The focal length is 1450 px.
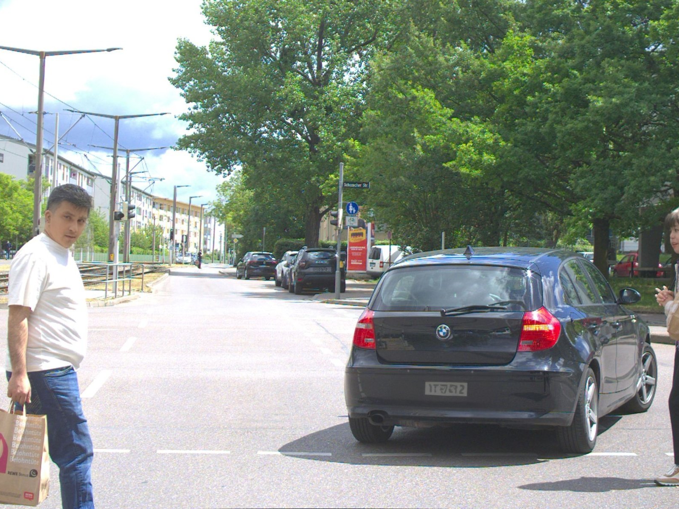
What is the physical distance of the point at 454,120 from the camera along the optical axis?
143 feet

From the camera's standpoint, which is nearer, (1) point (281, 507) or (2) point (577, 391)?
(1) point (281, 507)

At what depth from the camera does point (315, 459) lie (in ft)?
32.5

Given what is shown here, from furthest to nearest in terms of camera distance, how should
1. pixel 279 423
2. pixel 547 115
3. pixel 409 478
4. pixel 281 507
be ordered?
pixel 547 115 → pixel 279 423 → pixel 409 478 → pixel 281 507

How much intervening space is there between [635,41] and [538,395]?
28.9 m

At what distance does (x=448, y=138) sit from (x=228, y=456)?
114ft

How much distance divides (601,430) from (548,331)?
982 millimetres

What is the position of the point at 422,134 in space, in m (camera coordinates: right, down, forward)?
(2.79, -4.02, 49.07)

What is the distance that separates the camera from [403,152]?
47.1m

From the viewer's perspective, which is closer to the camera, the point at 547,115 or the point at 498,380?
the point at 498,380

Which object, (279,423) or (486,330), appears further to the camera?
(279,423)

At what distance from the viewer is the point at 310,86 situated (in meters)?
79.9

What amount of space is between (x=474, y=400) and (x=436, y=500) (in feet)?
3.70

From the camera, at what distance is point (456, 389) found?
9473mm

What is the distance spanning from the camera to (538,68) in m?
44.3

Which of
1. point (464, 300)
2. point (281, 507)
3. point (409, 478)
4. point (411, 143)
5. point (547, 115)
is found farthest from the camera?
point (411, 143)

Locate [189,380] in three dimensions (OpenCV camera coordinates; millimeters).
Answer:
(-1586, 1319, 15315)

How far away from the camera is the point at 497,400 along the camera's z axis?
9.35 meters

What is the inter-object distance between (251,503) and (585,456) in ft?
8.66

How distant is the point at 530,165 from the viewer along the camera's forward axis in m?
42.0

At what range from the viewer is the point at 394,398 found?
9533 mm

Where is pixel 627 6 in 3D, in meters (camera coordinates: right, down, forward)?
(7.69, -6.61, 39.01)

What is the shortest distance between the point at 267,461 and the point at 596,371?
2.28 metres
